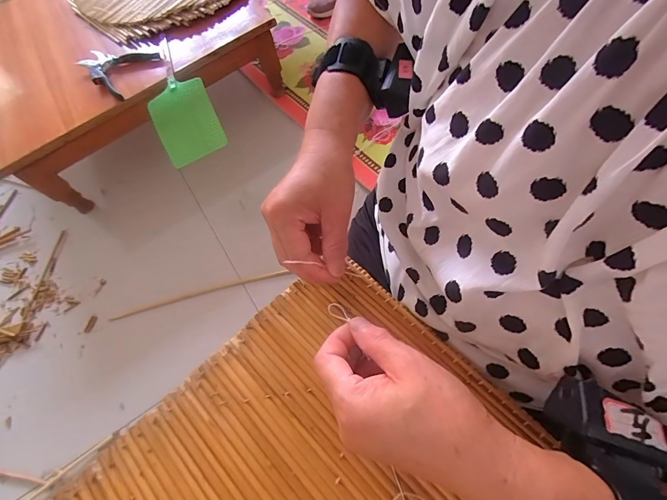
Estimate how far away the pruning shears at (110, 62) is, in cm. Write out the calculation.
Opposite edges: (80, 61), (161, 60)
True span parallel to the image plane ≈ 18.8 cm
Span in the image = sqrt((161 - 80)^2 + (61 - 60)^2) = 81 px
Focal length ≈ 340 px
Depth = focal length * true span / span in the image = 340 * 18.8 / 81 = 78.9 cm
